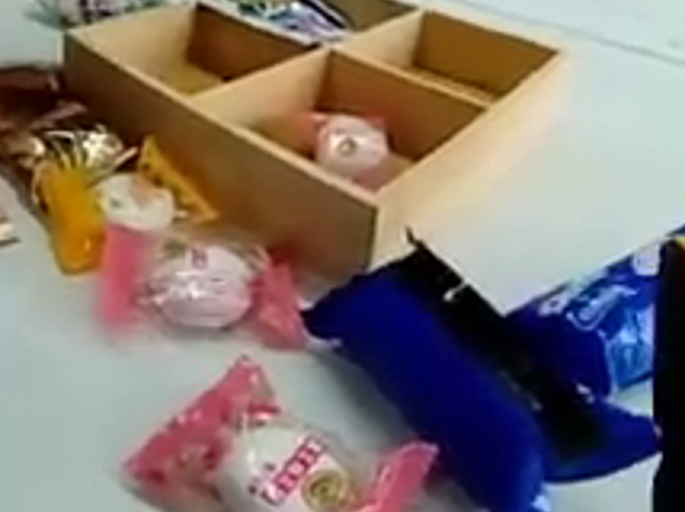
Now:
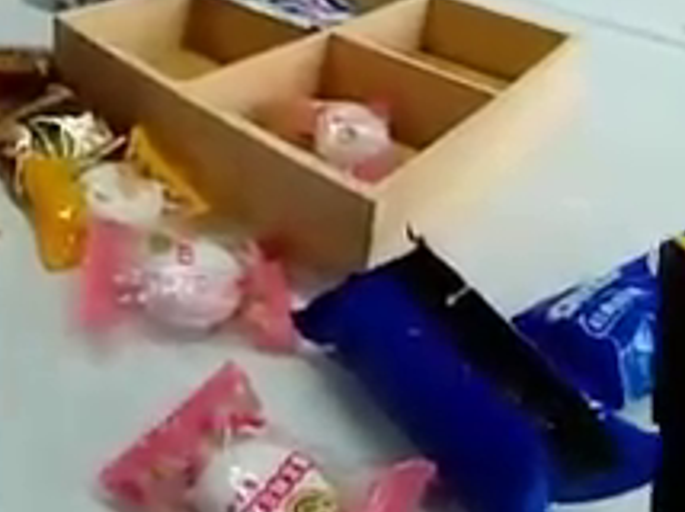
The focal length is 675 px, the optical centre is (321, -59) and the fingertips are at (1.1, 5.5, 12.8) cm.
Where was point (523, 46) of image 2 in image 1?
[514, 61]
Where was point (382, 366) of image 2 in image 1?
[386, 359]
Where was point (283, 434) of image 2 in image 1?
[296, 421]
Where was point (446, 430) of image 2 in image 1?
[446, 417]
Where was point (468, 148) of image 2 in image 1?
[463, 158]
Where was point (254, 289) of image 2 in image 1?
[265, 291]
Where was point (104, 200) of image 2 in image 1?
[118, 207]
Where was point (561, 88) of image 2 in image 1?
[553, 100]
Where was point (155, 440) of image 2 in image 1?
[176, 428]
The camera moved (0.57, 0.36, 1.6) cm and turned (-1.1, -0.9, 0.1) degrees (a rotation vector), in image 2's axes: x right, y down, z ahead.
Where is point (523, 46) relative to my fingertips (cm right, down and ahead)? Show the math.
Same point in image 1: (514, 61)
Lens distortion: small
Without the rotation = (514, 61) rotated by (1.1, 0.9, -0.1) degrees = (525, 48)
Disparity in x = 525 − 523 = 2 px, too small to triangulate
Estimated depth ≈ 37.5 cm
Right of the camera ≈ 11.7 cm
Down from the camera ≈ 6.1 cm
Offset = (right, down, depth) − fingertips = (11.7, 6.1, 37.5) − (1.1, 5.5, 12.8) = (10.6, 0.6, 24.7) cm
Between the fingers? no
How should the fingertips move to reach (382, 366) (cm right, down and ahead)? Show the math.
Same point in image 1: (386, 359)
Lens distortion: significant, but it mostly cancels in the depth
Without the rotation = (386, 359) rotated by (1.1, 0.9, -0.1) degrees = (397, 342)
Disparity in y = 342 − 366 = -24 px
Pixels from centre = 342 − (-59) = 401 px
Depth = (focal length × move down − pixels from centre × move ahead) ÷ disparity = (675 × 0.36 − 401 × 1.6) ÷ (-24) = (243 − 641.6) ÷ (-24) = -398.6 ÷ (-24) = 16.6 cm
Right of the camera ≈ 1.8 cm
Down from the camera ≈ 12.3 cm
Offset = (right, down, depth) − fingertips = (1.8, 12.3, 16.6) − (1.1, 5.5, 12.8) = (0.7, 6.8, 3.8) cm
Between the fingers? no
